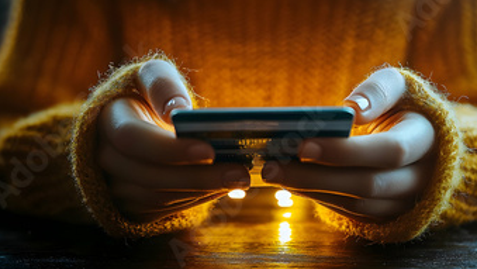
> The smartphone, length end to end (centimeters)?
13.0
> Please report the distance between the lens and the smartphone. [centimeters]
52.2
